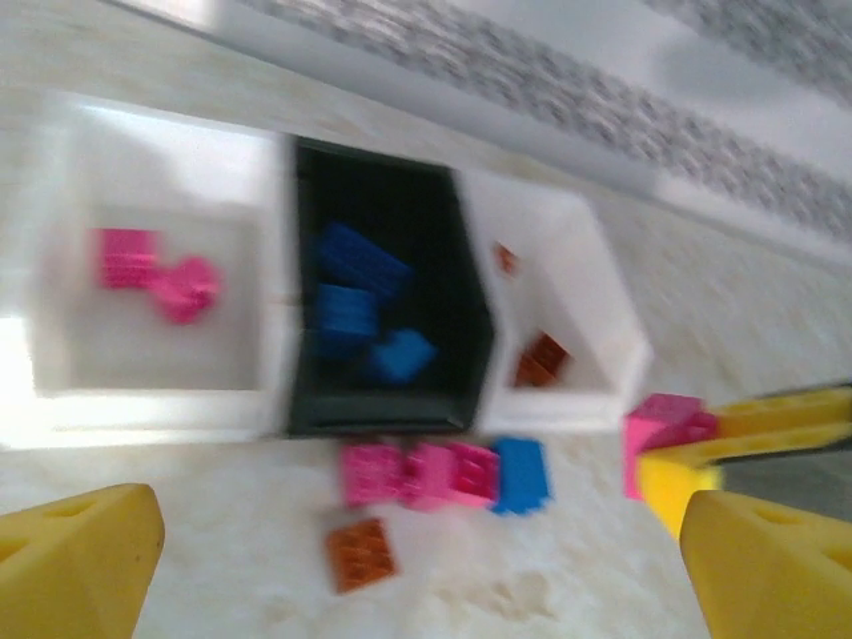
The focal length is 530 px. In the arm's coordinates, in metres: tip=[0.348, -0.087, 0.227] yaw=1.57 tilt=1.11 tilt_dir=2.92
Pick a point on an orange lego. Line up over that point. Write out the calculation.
Orange lego: pixel (360, 551)
Where the gripper would land: (240, 620)
Error right in the picture ≈ 0.051 m
Error up in the picture ≈ 0.033 m
Picture right, in the arm's axes = (cos(yaw), sin(yaw)) = (cos(1.57), sin(1.57)) = (0.001, 1.000)
Picture up, in the arm's axes = (-sin(yaw), cos(yaw)) = (-1.000, 0.001)
Move = error right × picture right + error up × picture up = 0.051 × (0.001, 1.000) + 0.033 × (-1.000, 0.001) = (-0.033, 0.051) m
Target = tip + move = (0.348, -0.087) + (-0.033, 0.051) = (0.315, -0.036) m
Distance to move = √((-0.033)² + 0.051²) = 0.061 m
Lined up already (within 0.02 m)? 0.061 ≥ 0.02, so no
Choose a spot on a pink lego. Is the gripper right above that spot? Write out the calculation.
Pink lego: pixel (370, 466)
Where the gripper would land: (240, 620)
Error right in the picture ≈ 0.054 m
Error up in the picture ≈ 0.079 m
Picture right, in the arm's axes = (cos(yaw), sin(yaw)) = (cos(1.57), sin(1.57)) = (0.001, 1.000)
Picture up, in the arm's axes = (-sin(yaw), cos(yaw)) = (-1.000, 0.001)
Move = error right × picture right + error up × picture up = 0.054 × (0.001, 1.000) + 0.079 × (-1.000, 0.001) = (-0.079, 0.054) m
Target = tip + move = (0.348, -0.087) + (-0.079, 0.054) = (0.269, -0.033) m
Distance to move = √((-0.079)² + 0.054²) = 0.096 m
Lined up (within 0.02 m)? 0.096 ≥ 0.02, so no
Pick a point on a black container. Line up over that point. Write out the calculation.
Black container: pixel (401, 203)
Where the gripper would land: (240, 620)
Error right in the picture ≈ 0.054 m
Error up in the picture ≈ 0.266 m
Picture right, in the arm's axes = (cos(yaw), sin(yaw)) = (cos(1.57), sin(1.57)) = (0.001, 1.000)
Picture up, in the arm's axes = (-sin(yaw), cos(yaw)) = (-1.000, 0.001)
Move = error right × picture right + error up × picture up = 0.054 × (0.001, 1.000) + 0.266 × (-1.000, 0.001) = (-0.266, 0.054) m
Target = tip + move = (0.348, -0.087) + (-0.266, 0.054) = (0.082, -0.033) m
Distance to move = √((-0.266)² + 0.054²) = 0.271 m
Lined up already (within 0.02 m)? 0.271 ≥ 0.02, so no
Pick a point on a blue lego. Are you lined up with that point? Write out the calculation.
Blue lego: pixel (525, 491)
Where the gripper would land: (240, 620)
Error right in the picture ≈ 0.149 m
Error up in the picture ≈ 0.073 m
Picture right, in the arm's axes = (cos(yaw), sin(yaw)) = (cos(1.57), sin(1.57)) = (0.001, 1.000)
Picture up, in the arm's axes = (-sin(yaw), cos(yaw)) = (-1.000, 0.001)
Move = error right × picture right + error up × picture up = 0.149 × (0.001, 1.000) + 0.073 × (-1.000, 0.001) = (-0.073, 0.149) m
Target = tip + move = (0.348, -0.087) + (-0.073, 0.149) = (0.275, 0.062) m
Distance to move = √((-0.073)² + 0.149²) = 0.166 m
Lined up (within 0.02 m)? 0.166 ≥ 0.02, so no
